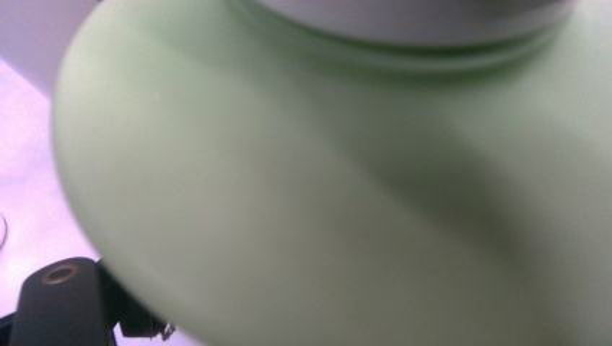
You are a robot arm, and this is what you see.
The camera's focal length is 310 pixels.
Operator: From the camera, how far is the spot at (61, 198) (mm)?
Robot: approx. 243 millimetres
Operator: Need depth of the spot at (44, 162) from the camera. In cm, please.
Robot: approx. 26.1 centimetres
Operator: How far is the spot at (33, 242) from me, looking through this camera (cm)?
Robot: approx. 22.5 centimetres
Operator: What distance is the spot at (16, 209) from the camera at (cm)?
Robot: approx. 23.9 centimetres
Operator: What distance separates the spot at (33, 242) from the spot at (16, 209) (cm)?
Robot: approx. 3.6 centimetres
